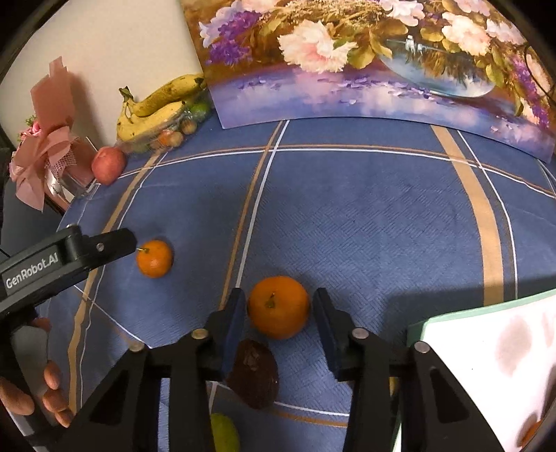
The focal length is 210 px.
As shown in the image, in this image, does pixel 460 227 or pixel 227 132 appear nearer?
pixel 460 227

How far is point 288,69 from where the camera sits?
19.5 centimetres

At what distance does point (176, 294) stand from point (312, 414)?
141mm

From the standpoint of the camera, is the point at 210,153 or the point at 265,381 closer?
the point at 265,381

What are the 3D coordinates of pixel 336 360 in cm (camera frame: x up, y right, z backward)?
(-4.2, 2.1, -6.4)

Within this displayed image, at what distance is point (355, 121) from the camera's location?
21.8 centimetres

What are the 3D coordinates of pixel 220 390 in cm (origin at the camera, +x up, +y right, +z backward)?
(-10.7, -4.0, -11.9)

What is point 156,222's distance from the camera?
0.213 m

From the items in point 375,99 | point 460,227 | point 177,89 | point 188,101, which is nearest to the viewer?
point 460,227

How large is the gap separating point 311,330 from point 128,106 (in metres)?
0.469

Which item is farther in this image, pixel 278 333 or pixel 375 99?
pixel 375 99

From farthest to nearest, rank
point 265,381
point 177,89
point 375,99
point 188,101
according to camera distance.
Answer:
point 188,101 > point 177,89 > point 375,99 > point 265,381

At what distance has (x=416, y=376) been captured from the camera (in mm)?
47

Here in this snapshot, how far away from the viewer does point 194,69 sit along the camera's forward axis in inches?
10.30

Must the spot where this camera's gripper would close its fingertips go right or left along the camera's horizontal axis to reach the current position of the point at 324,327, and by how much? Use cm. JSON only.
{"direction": "right", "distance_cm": 1.9}

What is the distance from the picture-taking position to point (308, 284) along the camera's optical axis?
5.54 inches

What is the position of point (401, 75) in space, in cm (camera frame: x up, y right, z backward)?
(18.7, 14.3, -15.9)

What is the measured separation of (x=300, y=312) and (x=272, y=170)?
142 mm

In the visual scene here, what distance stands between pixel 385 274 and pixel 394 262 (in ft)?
0.035

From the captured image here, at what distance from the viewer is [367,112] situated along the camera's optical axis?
0.692 feet

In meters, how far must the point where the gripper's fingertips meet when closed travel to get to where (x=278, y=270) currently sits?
0.026

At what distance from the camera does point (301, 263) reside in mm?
149

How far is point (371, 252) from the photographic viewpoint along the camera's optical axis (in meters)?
0.138

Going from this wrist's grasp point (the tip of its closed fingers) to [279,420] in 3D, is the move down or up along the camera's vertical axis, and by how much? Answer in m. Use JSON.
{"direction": "down", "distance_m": 0.081}

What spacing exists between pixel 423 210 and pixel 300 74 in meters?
0.201

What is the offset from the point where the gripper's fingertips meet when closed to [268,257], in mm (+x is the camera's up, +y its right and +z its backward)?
(22, -8, -28)

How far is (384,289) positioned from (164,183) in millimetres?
273
